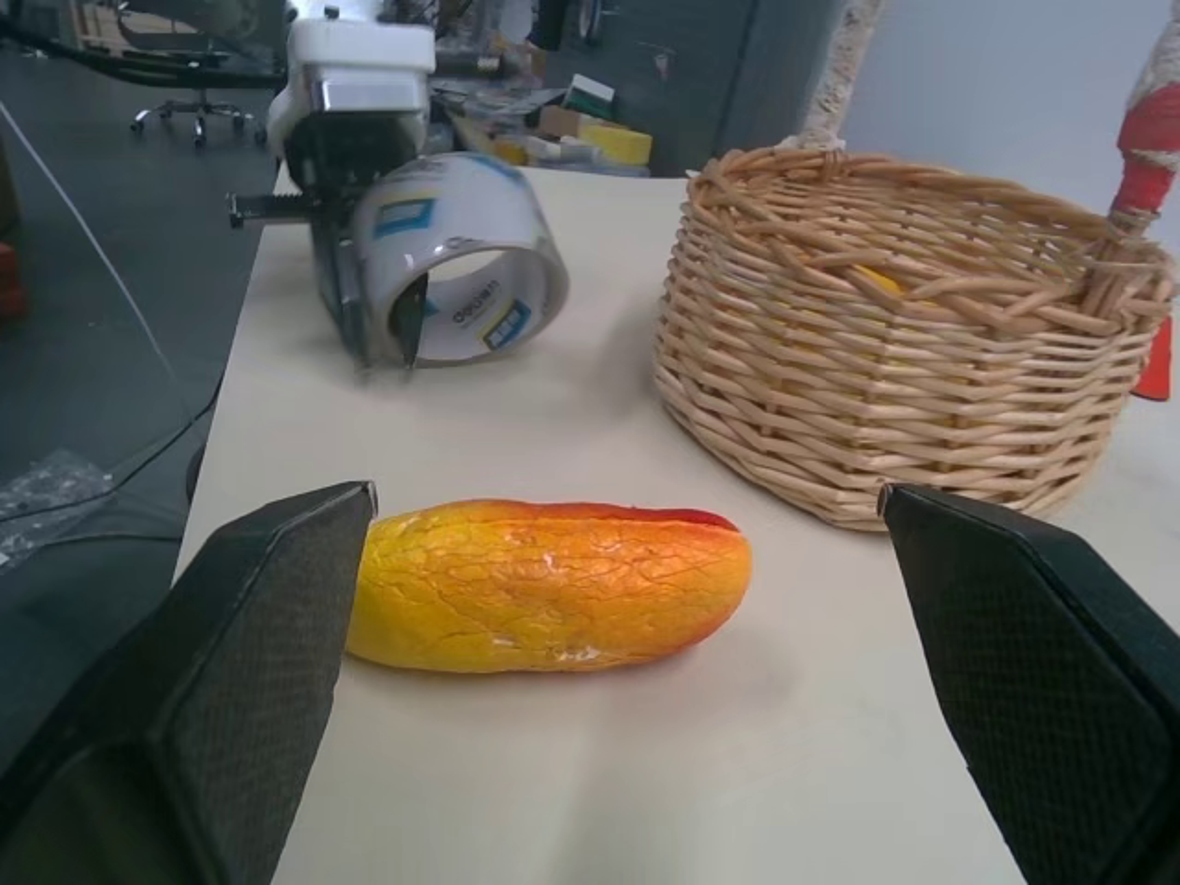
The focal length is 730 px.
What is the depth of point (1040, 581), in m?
0.07
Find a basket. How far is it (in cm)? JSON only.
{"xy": [878, 321], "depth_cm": 24.1}
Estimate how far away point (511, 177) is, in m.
0.32
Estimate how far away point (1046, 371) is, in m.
0.24
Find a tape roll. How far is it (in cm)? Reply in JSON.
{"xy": [456, 220], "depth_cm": 28.5}
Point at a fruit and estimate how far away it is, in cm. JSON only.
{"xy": [469, 585], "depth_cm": 17.9}
